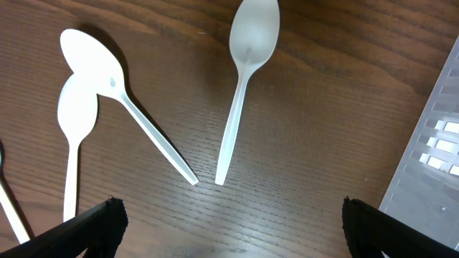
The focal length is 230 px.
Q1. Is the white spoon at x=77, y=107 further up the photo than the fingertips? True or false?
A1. true

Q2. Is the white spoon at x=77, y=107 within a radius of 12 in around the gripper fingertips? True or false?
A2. true

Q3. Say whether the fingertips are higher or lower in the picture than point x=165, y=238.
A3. higher

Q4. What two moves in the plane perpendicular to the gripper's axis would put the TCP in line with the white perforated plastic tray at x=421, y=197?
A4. right: 5.7 in and down: 2.0 in

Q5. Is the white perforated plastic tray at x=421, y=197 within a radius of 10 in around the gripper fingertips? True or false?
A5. true

